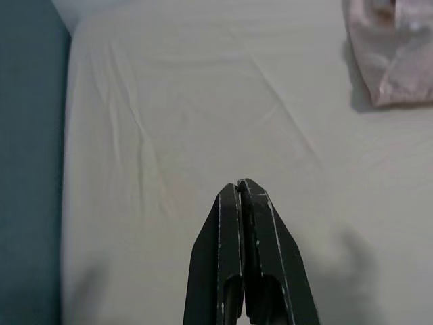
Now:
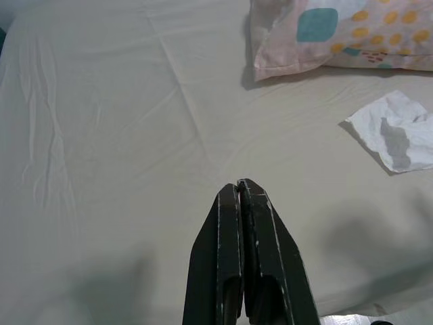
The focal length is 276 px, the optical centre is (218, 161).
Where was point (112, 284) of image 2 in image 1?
hidden
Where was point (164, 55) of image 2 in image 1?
[258, 71]
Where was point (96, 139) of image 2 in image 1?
[196, 149]
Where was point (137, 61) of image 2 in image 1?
[228, 74]
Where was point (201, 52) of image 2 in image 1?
[299, 72]
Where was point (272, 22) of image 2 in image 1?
[396, 50]
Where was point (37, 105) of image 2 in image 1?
[118, 109]
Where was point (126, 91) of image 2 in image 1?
[222, 103]
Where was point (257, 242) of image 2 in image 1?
on the gripper
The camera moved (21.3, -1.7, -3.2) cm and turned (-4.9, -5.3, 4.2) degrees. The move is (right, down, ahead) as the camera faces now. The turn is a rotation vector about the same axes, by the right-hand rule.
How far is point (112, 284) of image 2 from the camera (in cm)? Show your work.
In image 1: hidden, so can't triangulate
Estimated depth: about 35.6 cm
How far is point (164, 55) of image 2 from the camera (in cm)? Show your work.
In image 1: (258, 71)
Lens distortion: small
Without the rotation = (258, 71) rotated by (4.9, 5.3, -4.2) degrees = (278, 38)
Disparity in x = 278 - 164 = 114 px
Pixels from centre = 278 - 218 = 60 px
Depth = (focal length * move right - pixels from centre * move ahead) / disparity = (276 * 21.3 - 60 * (-3.2)) / 114 = (5878.8 - (-192)) / 114 = 6070.8 / 114 = 53.3 cm
